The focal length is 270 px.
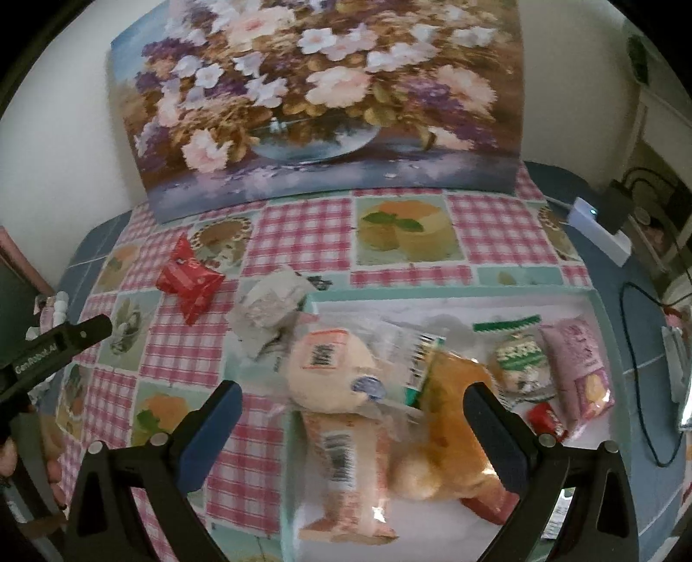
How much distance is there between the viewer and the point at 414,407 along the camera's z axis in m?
0.164

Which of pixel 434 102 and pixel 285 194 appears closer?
pixel 434 102

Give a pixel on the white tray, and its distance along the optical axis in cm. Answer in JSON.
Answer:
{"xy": [454, 294], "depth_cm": 21.5}

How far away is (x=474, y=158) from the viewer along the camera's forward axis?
0.284 meters

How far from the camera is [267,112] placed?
0.260 meters

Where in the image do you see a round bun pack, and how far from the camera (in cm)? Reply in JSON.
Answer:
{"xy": [332, 367], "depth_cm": 14.3}

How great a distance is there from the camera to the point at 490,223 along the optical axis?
0.282 meters

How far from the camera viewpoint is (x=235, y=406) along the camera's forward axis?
94mm

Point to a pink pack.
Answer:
(580, 372)

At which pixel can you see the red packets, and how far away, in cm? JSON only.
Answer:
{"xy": [190, 281], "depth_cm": 23.5}

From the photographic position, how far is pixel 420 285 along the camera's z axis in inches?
9.77

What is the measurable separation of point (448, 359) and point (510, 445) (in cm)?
10.3

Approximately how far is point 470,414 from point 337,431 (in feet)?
0.302

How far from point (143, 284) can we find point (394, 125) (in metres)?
0.406

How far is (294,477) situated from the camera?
0.157 m

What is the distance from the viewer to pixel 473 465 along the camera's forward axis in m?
0.113

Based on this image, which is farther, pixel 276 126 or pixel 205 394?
pixel 276 126

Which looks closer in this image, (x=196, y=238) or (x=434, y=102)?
(x=434, y=102)

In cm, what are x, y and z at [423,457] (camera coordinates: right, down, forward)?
(4.5, 9.4, 14.0)

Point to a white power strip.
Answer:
[601, 229]

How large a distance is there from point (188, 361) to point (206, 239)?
0.592 ft

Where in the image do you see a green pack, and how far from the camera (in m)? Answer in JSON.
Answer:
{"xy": [519, 354], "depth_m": 0.175}

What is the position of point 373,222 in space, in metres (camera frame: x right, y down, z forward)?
(0.027, -0.096, 0.299)
